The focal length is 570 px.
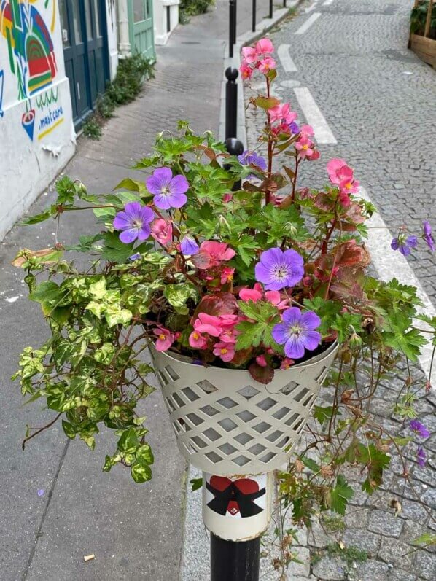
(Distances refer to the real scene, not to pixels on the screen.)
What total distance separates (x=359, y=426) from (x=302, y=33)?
1485 cm

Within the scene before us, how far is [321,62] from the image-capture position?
11.2 m

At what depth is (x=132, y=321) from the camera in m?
0.98

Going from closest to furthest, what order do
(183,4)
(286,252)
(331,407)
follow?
(286,252) < (331,407) < (183,4)

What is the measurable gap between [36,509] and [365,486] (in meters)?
1.55

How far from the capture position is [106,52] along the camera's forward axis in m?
8.16

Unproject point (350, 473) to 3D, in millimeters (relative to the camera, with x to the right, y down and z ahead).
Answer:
(555, 767, 2387)

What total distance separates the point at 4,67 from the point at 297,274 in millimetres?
4324

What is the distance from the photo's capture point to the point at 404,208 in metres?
4.99

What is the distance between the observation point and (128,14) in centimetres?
906

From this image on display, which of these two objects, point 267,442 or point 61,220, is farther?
point 61,220

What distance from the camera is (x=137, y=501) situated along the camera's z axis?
238 centimetres

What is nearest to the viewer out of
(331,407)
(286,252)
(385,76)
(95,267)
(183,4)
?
(286,252)

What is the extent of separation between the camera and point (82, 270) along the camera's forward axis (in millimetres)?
3562

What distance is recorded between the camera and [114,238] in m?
0.99

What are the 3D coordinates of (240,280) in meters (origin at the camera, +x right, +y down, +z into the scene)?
(0.04, -0.02, 1.03)

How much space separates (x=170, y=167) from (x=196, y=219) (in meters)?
0.15

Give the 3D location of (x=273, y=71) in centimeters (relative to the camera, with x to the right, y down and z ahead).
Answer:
(12, -47, 122)

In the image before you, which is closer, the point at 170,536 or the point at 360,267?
the point at 360,267

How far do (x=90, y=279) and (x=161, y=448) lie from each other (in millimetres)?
1839

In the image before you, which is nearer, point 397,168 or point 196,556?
point 196,556

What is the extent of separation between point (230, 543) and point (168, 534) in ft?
3.68

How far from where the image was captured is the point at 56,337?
102 cm
